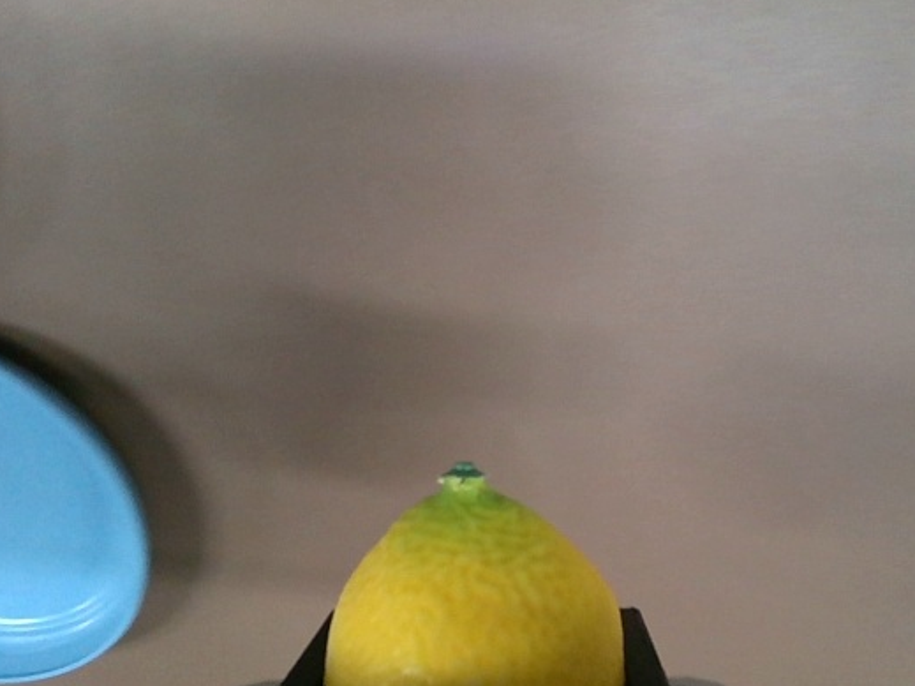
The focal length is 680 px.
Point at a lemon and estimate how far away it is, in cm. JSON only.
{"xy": [475, 681], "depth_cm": 10.6}
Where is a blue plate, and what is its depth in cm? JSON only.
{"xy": [55, 533], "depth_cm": 33.1}
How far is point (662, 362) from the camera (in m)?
0.297
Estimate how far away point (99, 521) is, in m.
0.324
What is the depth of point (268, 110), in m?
0.259
